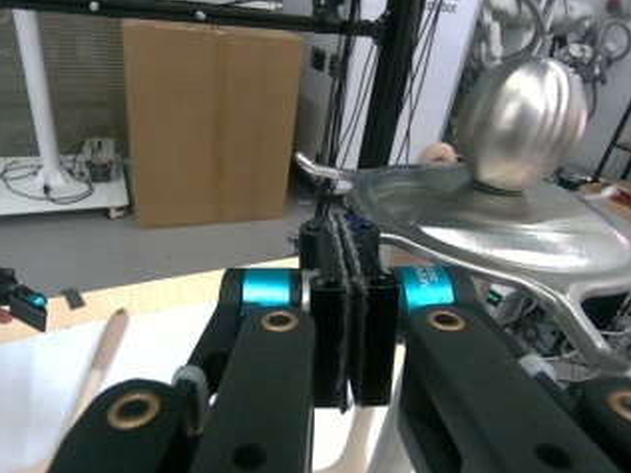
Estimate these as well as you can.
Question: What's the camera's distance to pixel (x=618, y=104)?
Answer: Approx. 288.0 centimetres.

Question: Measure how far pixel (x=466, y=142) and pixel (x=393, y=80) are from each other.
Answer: Approx. 131.7 centimetres.

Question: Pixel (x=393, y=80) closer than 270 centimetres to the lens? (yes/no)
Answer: Yes.

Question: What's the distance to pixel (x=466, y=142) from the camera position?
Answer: Approx. 12.5 centimetres.

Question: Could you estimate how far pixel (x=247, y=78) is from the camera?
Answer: Approx. 182.5 centimetres.

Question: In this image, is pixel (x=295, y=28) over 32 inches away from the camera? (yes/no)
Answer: Yes.

